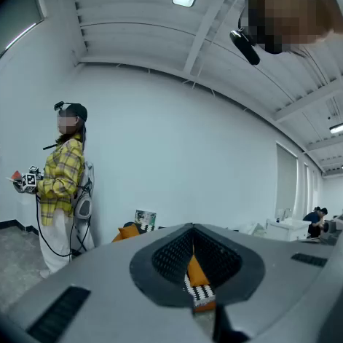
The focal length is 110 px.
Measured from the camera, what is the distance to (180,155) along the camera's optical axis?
1306 millimetres

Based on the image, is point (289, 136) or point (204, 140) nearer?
point (204, 140)

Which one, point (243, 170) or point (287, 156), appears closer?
point (243, 170)

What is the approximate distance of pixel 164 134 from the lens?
1314mm

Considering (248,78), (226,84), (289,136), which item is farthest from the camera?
(289,136)

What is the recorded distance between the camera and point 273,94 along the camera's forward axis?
3.660 feet

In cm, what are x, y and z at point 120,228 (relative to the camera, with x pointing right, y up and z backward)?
(-47.8, -51.9, -93.0)

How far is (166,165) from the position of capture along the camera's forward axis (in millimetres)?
1266

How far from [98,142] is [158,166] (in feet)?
2.482

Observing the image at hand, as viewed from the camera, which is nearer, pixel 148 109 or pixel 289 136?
pixel 148 109

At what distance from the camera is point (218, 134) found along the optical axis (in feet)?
4.703

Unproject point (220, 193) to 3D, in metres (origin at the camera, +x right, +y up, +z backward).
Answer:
(0.623, -0.290, -1.313)

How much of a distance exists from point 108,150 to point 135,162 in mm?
356

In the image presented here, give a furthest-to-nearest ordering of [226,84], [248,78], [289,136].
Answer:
[289,136] → [226,84] → [248,78]

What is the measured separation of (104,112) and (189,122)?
1.121 meters

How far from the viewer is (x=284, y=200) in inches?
59.19

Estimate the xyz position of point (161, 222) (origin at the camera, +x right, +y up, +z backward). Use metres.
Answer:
(-0.116, -0.560, -1.168)

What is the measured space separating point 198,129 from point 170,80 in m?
0.960

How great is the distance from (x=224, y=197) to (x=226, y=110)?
4.605 ft

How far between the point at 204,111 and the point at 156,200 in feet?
4.578

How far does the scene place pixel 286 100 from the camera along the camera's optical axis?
1.067m

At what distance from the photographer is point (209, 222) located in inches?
48.86

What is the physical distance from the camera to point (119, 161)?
1200 millimetres
